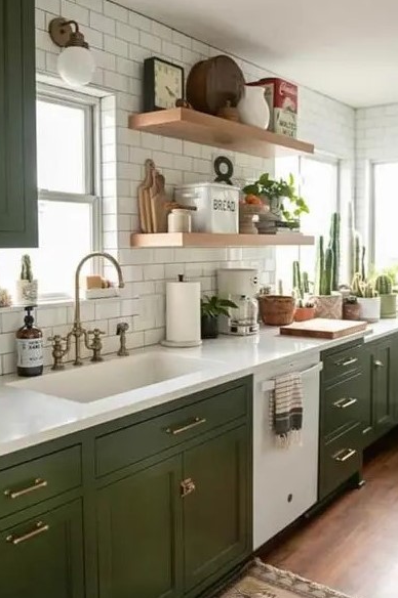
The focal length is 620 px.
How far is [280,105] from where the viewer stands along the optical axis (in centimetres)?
354

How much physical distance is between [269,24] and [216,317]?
152 centimetres

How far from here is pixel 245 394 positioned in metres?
2.58

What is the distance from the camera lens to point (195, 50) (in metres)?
3.29

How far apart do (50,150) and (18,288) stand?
65 centimetres

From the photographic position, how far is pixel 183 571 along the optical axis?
2.29 m

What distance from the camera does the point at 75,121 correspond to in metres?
2.83

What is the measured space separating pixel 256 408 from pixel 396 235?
2923mm

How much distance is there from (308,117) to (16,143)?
2.93m

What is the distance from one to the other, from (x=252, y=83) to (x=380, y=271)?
2.02 metres

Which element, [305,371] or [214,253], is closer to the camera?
[305,371]

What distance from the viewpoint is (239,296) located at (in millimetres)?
3413

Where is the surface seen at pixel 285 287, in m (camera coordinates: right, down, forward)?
(0.60, -0.08, 4.35)

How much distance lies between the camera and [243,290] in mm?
3423

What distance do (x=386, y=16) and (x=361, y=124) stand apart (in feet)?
6.92

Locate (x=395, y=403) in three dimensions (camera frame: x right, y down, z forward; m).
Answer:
(1.34, 0.72, 4.29)

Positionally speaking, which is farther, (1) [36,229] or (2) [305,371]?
(2) [305,371]

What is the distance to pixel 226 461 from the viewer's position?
249cm

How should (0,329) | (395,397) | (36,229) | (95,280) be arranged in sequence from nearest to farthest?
(36,229)
(0,329)
(95,280)
(395,397)

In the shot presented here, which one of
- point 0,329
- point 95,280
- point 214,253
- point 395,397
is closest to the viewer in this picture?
point 0,329

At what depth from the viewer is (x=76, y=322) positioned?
2623mm

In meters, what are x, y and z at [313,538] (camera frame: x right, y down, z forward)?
(0.55, 1.15, 3.05)

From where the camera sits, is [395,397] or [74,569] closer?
[74,569]
